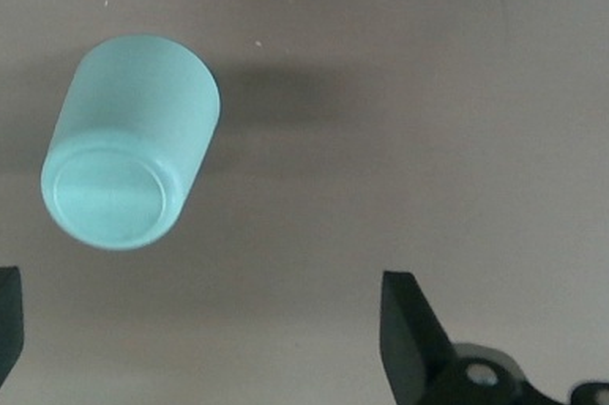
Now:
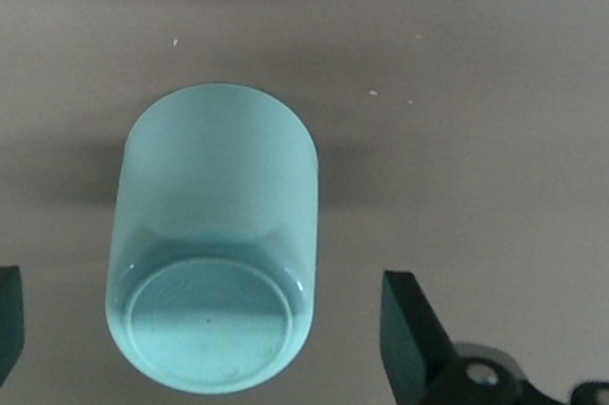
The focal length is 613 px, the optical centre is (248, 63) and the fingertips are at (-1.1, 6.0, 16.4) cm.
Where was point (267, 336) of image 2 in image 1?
[150, 207]
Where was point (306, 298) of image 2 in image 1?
[178, 186]
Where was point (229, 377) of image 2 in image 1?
[126, 235]
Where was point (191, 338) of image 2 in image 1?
[99, 208]
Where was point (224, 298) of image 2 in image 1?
[120, 180]
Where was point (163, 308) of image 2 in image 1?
[78, 186]
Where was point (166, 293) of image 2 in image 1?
[79, 176]
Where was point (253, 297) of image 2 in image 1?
[138, 179]
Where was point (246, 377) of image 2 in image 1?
[138, 236]
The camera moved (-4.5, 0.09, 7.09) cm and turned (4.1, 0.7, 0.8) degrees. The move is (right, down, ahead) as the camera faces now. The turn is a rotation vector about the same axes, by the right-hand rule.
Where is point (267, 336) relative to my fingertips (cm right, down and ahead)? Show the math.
In image 1: (150, 207)
Lens distortion: small
Corrected for the turn = (150, 207) rotated by (-4.1, -0.7, -0.8) degrees = (143, 256)
Disparity in x = 143 - 267 = -124 px
Pixels from centre = 143 - 248 = -105 px
Depth = (focal length × move right - pixels from centre × move ahead) / disparity = (613 × (-4.5) - (-105) × 7.09) / (-124) = (-2758.5 - (-744.45)) / (-124) = -2014.05 / (-124) = 16.2 cm
Right of the camera = (x - centre x) × depth / focal length = (267 - 248) × 16.2 / 613 = 0.5 cm
Down from the camera = (y - centre y) × depth / focal length = (336 - 63) × 16.2 / 613 = 7.2 cm
From the fingertips = (right, down, depth) - fingertips = (0.5, 7.2, 16.2) - (-1.1, 6.0, 16.4) = (1.6, 1.2, -0.2) cm
Would closing now pinch that exact spot? maybe
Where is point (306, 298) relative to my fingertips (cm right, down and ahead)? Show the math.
In image 1: (178, 186)
Lens distortion: small
Corrected for the turn = (178, 186) rotated by (-4.1, -0.7, -0.8) degrees = (171, 234)
Disparity in x = 171 - 306 = -135 px
Pixels from centre = 171 - 248 = -77 px
Depth = (focal length × move right - pixels from centre × move ahead) / disparity = (613 × (-4.5) - (-77) × 7.09) / (-135) = (-2758.5 - (-545.93)) / (-135) = -2212.57 / (-135) = 16.4 cm
Right of the camera = (x - centre x) × depth / focal length = (306 - 248) × 16.4 / 613 = 1.6 cm
Down from the camera = (y - centre y) × depth / focal length = (298 - 63) × 16.4 / 613 = 6.3 cm
From the fingertips = (right, down, depth) - fingertips = (1.6, 6.3, 16.4) - (-1.1, 6.0, 16.4) = (2.7, 0.3, 0.0) cm
Would closing now pinch that exact spot? maybe
